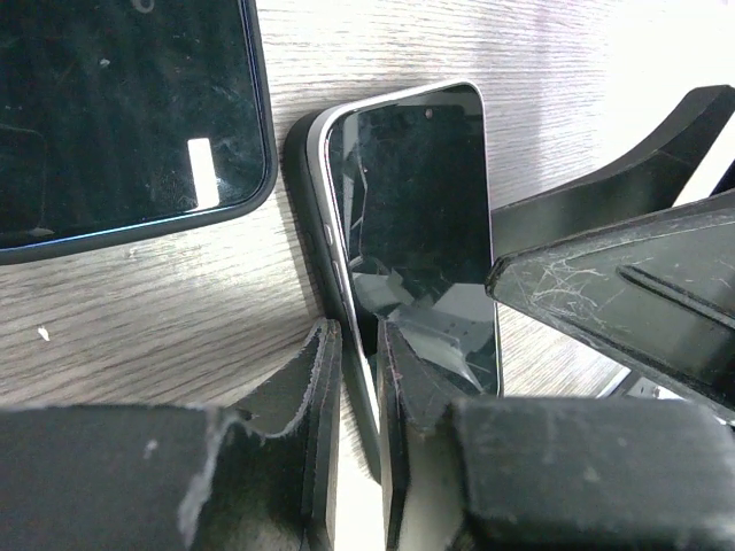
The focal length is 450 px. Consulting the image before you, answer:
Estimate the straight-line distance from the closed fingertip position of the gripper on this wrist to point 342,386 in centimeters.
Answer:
2.4

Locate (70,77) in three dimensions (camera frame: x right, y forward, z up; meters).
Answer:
(-0.058, 0.087, 0.039)

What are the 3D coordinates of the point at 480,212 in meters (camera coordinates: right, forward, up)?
(0.042, 0.169, 0.024)

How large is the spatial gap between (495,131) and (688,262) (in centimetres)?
10.6

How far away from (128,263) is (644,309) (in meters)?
0.139

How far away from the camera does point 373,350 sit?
0.149m

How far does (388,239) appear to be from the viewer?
0.143 m

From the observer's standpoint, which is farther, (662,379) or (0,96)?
(662,379)

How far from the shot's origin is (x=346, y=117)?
12.5 cm

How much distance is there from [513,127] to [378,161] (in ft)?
0.354

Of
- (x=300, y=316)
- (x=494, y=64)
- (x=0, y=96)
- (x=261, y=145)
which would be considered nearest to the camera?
(x=0, y=96)

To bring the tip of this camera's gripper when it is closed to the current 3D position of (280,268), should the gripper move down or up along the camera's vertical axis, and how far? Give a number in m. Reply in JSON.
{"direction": "up", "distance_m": 0.021}

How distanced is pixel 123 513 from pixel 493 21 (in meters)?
0.215

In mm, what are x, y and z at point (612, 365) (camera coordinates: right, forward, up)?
(195, 357, -70)

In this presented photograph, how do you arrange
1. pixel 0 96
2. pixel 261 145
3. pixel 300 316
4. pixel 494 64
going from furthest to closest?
pixel 494 64, pixel 300 316, pixel 261 145, pixel 0 96

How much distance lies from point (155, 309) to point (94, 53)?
0.059m

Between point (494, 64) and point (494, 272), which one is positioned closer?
point (494, 272)

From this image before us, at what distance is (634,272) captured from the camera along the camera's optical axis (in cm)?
12.5

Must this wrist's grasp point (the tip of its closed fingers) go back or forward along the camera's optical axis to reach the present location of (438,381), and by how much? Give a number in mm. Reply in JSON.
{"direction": "back", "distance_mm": 56}

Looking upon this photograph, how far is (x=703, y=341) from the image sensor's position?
0.423ft

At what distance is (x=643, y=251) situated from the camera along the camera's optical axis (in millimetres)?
123

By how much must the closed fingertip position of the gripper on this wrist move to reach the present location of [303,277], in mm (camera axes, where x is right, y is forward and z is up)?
(-17, -5, 18)

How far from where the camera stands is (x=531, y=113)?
22.1 cm

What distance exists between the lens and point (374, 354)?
149 millimetres

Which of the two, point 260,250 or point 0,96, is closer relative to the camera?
point 0,96

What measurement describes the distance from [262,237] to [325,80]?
0.052 meters

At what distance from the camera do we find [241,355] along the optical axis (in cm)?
13.3
